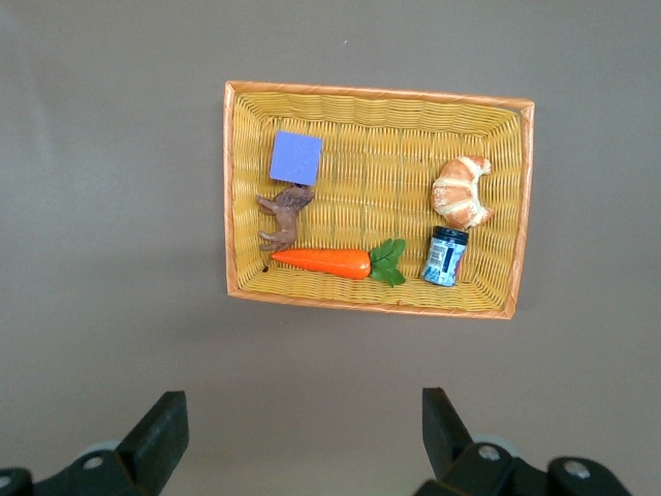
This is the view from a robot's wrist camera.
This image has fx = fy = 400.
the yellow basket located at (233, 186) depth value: 523 millimetres
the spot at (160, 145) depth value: 583 millimetres
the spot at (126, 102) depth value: 576 millimetres
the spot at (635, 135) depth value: 555 millimetres
